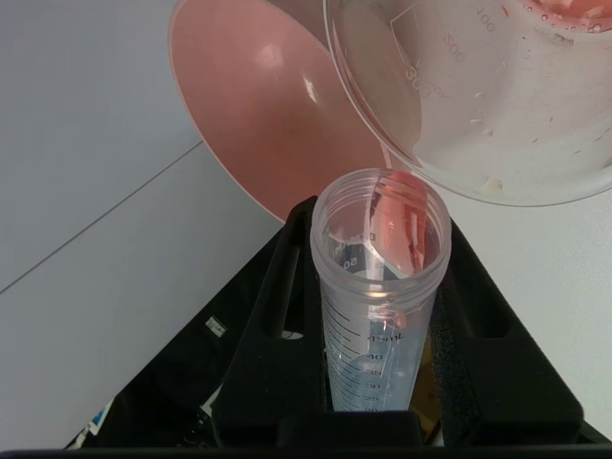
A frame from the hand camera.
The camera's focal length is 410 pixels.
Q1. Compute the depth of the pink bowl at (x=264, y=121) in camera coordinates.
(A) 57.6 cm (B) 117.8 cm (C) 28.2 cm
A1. C

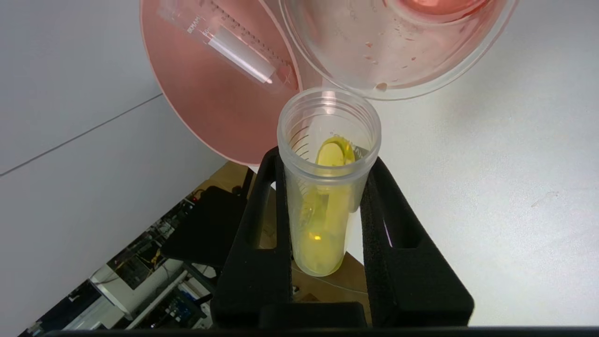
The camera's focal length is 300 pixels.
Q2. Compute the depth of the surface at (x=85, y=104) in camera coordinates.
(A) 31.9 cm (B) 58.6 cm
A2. A

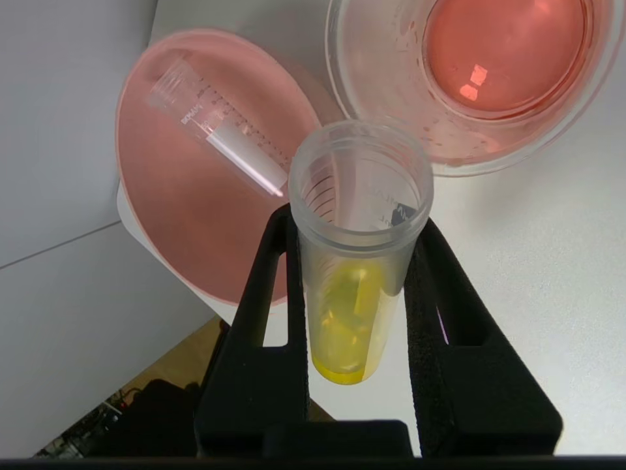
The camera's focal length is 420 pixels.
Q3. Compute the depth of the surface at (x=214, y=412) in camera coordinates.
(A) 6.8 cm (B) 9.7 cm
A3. A

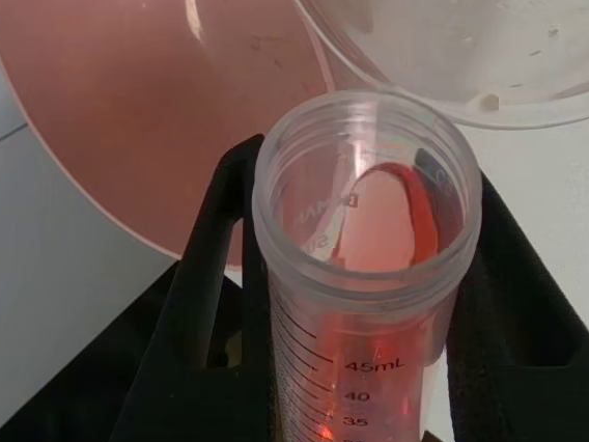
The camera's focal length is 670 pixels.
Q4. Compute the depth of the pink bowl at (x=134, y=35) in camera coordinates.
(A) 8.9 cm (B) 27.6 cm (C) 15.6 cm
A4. B

